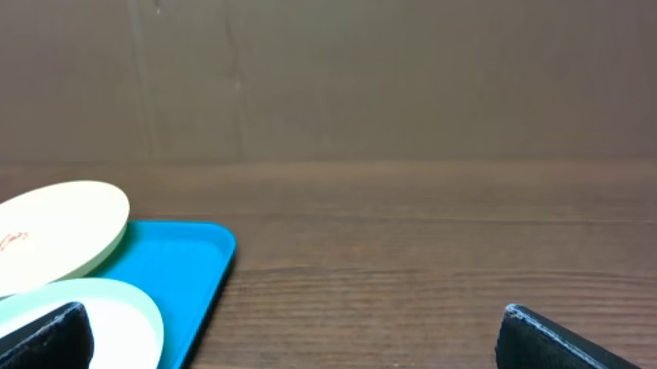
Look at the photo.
Between the surface at (203, 278) and the surface at (300, 278), what's the distance?
The surface at (300, 278) lies at a distance from the surface at (203, 278) of about 9.1 centimetres.
Is the camera closer to the surface at (300, 278) than to the surface at (58, 224)?
yes
is the surface at (110, 96) behind the surface at (551, 281) depth-wise
yes
What's the depth of the surface at (617, 158) in this frame?
The distance from the camera to the surface at (617, 158) is 60.5 centimetres.
Depth comparison between the surface at (276, 157) and the surface at (203, 278): which is farther?
Comparing the surface at (203, 278) and the surface at (276, 157), the more distant object is the surface at (276, 157).
Work out how far the surface at (110, 96) is from the surface at (551, 281).
Measured point to point, the surface at (110, 96) and the surface at (551, 281) are 62.2 centimetres apart.
